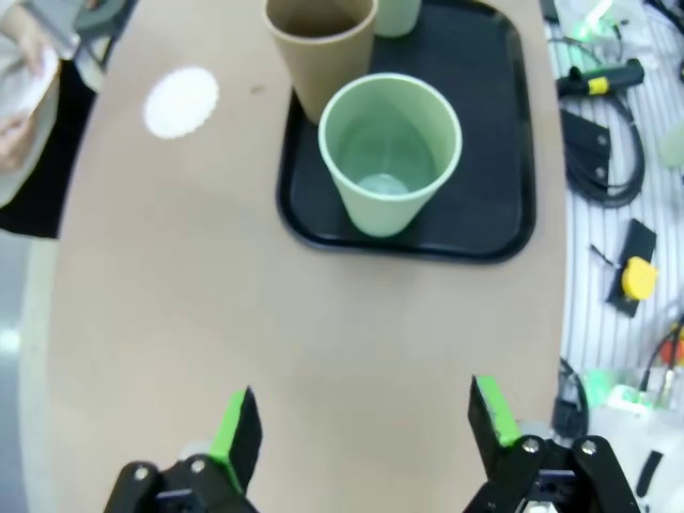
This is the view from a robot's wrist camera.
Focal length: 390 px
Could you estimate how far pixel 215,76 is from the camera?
16.4 in
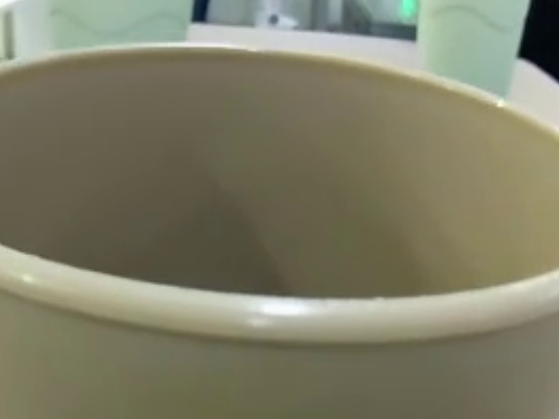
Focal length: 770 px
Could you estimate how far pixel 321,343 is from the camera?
2.0 in
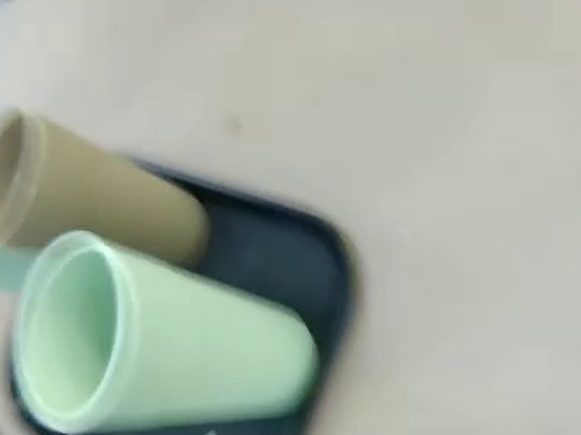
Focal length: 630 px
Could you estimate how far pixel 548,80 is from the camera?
13.6 in
